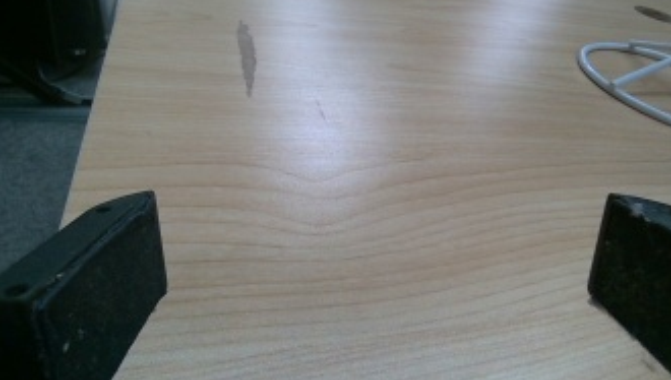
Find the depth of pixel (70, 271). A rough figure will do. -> About 6 centimeters
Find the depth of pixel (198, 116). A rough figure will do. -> About 20 centimeters
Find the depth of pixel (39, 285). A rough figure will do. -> About 6 centimeters
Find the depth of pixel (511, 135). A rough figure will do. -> About 24 centimeters
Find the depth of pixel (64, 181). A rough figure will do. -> About 106 centimeters
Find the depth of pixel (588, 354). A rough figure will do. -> About 14 centimeters
